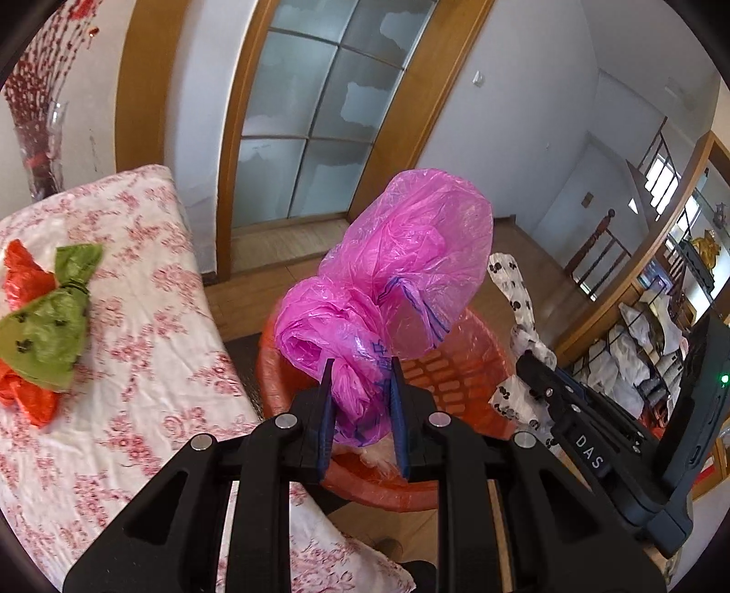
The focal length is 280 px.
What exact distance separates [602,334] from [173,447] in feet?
6.515

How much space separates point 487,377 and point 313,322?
0.941ft

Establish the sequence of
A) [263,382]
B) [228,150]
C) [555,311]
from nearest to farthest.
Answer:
1. [263,382]
2. [228,150]
3. [555,311]

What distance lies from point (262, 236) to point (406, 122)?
1.023 m

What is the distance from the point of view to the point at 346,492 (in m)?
0.166

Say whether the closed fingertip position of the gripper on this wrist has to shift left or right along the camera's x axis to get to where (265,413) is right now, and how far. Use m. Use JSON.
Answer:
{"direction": "left", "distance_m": 0.076}

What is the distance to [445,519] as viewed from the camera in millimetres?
43

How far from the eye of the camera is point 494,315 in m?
1.789

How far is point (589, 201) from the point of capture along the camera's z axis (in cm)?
347.8

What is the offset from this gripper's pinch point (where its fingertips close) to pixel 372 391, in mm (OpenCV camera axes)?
(3, 3, -24)

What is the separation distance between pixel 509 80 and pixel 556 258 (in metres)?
3.448

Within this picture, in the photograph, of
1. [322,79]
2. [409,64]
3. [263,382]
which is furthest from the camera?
[409,64]

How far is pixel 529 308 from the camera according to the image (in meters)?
0.187

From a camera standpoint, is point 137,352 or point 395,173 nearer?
point 137,352

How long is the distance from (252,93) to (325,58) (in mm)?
374

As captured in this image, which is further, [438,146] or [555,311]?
[555,311]

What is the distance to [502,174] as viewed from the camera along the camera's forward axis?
2.226m

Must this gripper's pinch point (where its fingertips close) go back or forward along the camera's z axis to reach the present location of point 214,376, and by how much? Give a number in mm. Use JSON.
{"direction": "forward", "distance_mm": 52}

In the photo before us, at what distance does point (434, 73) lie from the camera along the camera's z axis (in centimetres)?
108.2

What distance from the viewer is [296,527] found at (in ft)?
0.424

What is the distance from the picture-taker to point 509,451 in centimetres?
6.3

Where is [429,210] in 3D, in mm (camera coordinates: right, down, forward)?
(34, -45, 138)

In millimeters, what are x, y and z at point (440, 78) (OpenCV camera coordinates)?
(385, -1109, 1072)

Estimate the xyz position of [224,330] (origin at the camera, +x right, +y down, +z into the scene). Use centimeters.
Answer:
(-56.9, 13.6, 104.5)

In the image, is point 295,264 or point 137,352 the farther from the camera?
point 295,264

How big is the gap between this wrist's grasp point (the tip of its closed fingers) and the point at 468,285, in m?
0.065
